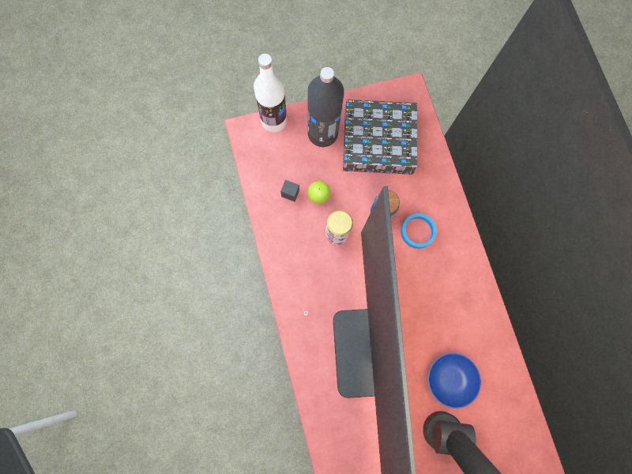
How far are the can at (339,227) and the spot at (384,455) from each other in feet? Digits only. 1.7
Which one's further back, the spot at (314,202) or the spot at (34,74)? spot at (34,74)
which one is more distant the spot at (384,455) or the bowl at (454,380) bowl at (454,380)
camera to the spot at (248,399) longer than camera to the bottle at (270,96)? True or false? True.
